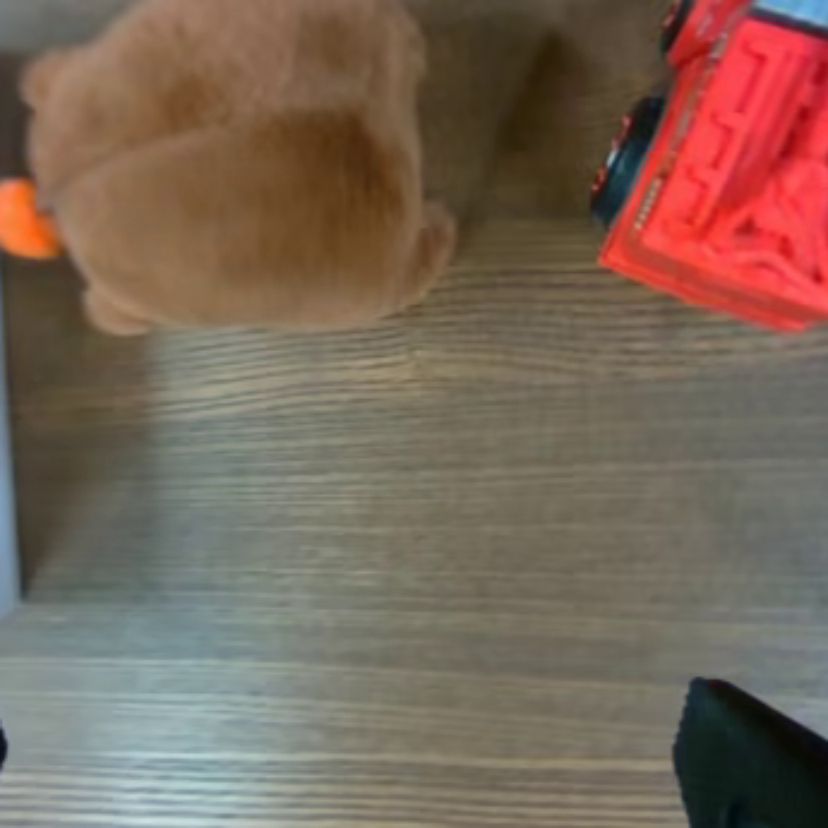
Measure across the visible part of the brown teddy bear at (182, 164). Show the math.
Physical span: about 9.4 cm
Edge pixels: (32, 170), (418, 157)
Span in the image = sqrt((418 - 32)^2 + (170 - 157)^2) = 386 px
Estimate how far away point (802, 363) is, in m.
0.217
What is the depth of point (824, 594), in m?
0.224
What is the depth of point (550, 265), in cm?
22.7
